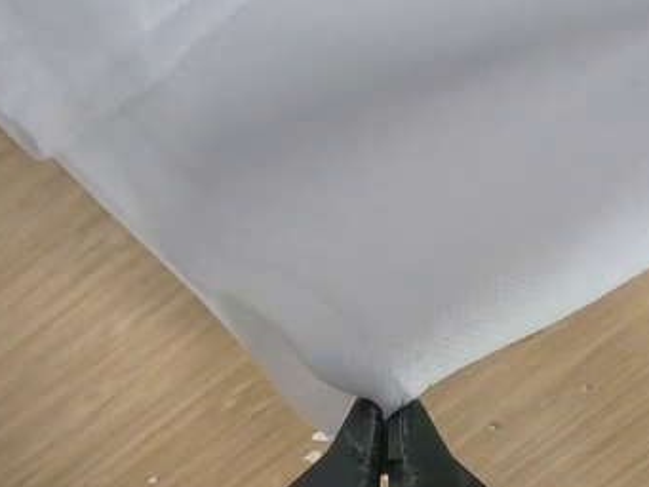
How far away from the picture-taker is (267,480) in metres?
0.284

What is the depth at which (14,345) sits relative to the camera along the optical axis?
230 millimetres

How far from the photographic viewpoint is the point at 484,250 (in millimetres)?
224

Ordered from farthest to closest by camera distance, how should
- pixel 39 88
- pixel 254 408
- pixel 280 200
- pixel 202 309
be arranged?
1. pixel 254 408
2. pixel 202 309
3. pixel 280 200
4. pixel 39 88

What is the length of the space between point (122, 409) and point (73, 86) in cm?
10.7

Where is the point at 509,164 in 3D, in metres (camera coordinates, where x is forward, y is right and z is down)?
(0.227, 0.056, -0.024)

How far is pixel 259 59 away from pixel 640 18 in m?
0.119

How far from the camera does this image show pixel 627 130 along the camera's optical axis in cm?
23.2

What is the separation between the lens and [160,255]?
229 millimetres

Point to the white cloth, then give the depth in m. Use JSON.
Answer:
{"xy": [518, 96], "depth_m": 0.227}

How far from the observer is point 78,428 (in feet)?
0.820

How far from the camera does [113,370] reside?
244 mm

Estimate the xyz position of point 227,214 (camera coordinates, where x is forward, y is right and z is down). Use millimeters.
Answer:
(223, -28, -8)

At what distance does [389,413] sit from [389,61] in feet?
0.400

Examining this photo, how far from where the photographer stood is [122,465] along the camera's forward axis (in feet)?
0.859

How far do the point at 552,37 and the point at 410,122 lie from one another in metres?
0.052

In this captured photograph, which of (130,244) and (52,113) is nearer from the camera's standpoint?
(52,113)

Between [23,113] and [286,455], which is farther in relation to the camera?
[286,455]
